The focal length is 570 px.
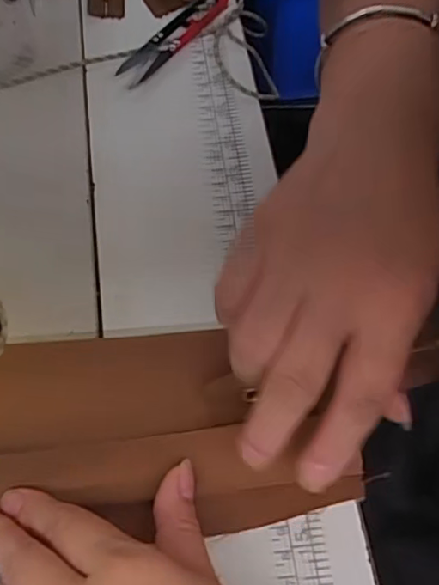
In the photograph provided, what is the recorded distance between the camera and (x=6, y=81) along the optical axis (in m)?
0.365

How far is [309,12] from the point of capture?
1.906 feet

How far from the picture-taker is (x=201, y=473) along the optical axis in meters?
0.267

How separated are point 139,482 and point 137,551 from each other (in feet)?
0.204

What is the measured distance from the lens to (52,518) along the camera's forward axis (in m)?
0.232

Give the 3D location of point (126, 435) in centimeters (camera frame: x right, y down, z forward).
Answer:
(-4.5, 6.9, 27.4)

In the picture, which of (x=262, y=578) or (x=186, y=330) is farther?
(x=186, y=330)

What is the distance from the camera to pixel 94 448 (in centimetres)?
27.0

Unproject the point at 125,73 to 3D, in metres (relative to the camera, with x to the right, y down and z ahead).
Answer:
(-0.062, -0.144, 0.367)

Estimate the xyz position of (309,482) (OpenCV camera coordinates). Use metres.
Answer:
(0.037, 0.079, 0.245)

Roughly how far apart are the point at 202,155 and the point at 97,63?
103 millimetres

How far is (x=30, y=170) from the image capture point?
0.351 meters

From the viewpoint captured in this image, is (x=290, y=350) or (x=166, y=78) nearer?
(x=290, y=350)

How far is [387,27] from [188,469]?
8.75 inches

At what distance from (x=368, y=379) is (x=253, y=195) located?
0.494 ft

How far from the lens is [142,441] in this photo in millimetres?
274

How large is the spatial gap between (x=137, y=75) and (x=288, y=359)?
24.1 cm

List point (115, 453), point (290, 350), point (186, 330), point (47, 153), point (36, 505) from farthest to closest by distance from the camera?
point (47, 153), point (186, 330), point (115, 453), point (36, 505), point (290, 350)

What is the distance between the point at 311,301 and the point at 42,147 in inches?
8.86

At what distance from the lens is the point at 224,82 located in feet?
1.229

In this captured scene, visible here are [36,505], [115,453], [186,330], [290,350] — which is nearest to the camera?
[290,350]

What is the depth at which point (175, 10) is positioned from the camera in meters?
0.398

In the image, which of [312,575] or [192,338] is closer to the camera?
[312,575]
